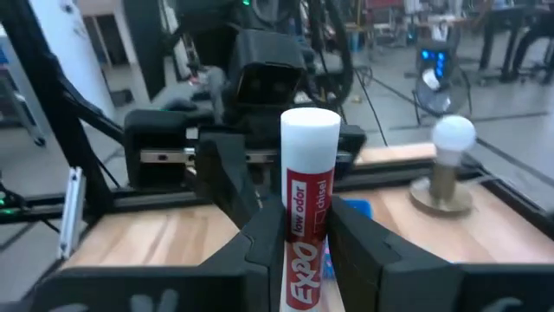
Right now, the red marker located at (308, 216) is 1.6 centimeters from the gripper tips.
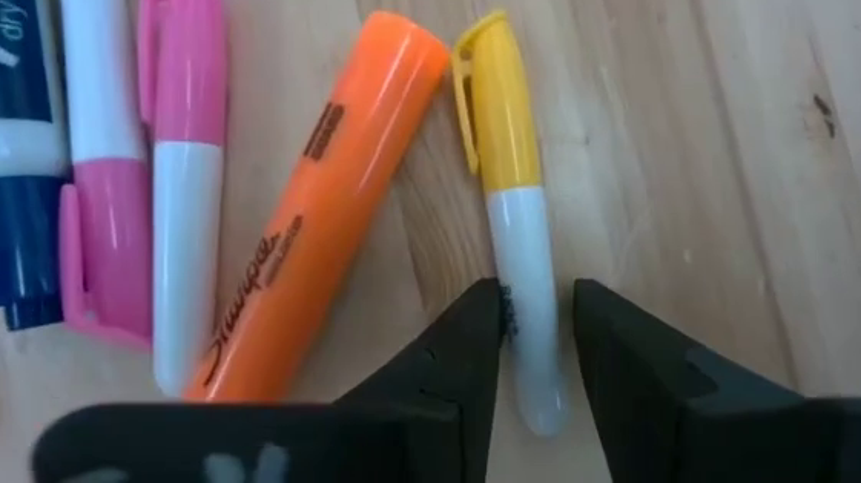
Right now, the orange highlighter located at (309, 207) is 5.1 centimeters from the gripper tips.
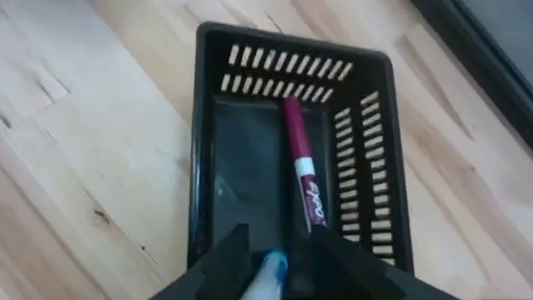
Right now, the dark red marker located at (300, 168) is 8.8 centimeters from the gripper tips.
